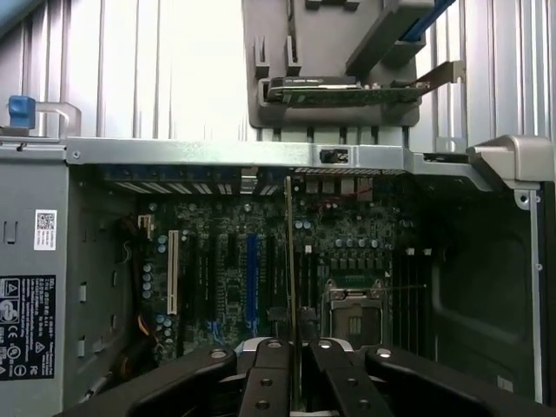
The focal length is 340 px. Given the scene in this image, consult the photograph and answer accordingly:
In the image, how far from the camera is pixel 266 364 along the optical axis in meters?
0.094

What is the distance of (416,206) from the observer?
0.400 meters

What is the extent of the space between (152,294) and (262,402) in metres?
0.316

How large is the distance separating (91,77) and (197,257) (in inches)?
9.24

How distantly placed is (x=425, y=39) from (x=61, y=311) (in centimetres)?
42.8

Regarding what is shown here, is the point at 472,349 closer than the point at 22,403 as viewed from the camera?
No

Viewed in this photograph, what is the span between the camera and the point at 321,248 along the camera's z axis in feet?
1.258

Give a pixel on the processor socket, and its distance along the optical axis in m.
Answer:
(354,313), 0.381 m

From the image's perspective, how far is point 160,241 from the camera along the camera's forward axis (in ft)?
1.170

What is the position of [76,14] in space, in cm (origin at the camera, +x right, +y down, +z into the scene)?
(-22.7, -22.4, 38.1)

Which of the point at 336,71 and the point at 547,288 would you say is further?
the point at 336,71

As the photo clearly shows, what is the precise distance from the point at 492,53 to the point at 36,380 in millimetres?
579

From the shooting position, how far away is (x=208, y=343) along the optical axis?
0.365 meters

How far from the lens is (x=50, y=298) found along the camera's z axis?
213mm

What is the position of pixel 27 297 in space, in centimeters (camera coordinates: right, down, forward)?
(-15.6, 5.3, 21.1)

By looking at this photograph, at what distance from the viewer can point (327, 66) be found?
0.400m

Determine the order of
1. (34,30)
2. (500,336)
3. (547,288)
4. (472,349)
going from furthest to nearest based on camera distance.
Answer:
(34,30), (472,349), (500,336), (547,288)

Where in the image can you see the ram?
[290, 261]

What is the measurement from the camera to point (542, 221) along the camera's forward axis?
0.250 m
